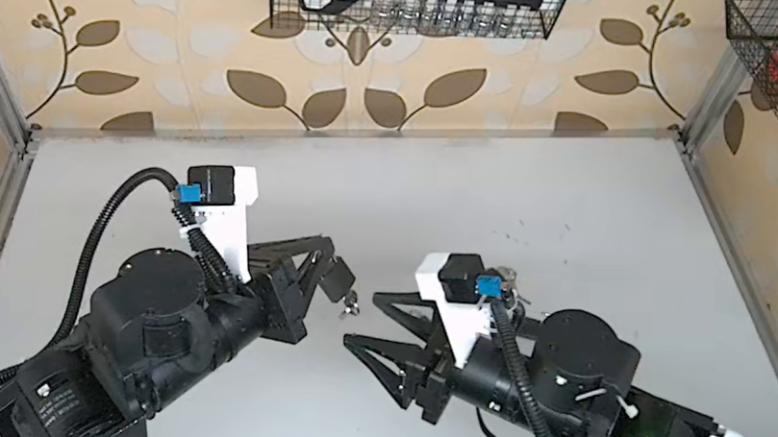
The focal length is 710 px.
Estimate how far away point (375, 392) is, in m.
0.620
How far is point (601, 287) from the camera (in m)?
1.034
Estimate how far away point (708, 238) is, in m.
1.099
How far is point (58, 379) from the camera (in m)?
0.465
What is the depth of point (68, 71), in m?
1.172
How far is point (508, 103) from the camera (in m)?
1.211
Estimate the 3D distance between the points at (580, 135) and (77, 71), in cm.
86.5
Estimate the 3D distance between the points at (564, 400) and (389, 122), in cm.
79.5
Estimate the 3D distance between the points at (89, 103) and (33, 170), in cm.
14.9
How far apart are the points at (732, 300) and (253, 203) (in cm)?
82.0
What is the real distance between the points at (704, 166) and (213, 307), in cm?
106.8
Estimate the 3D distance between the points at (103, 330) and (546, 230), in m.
0.826
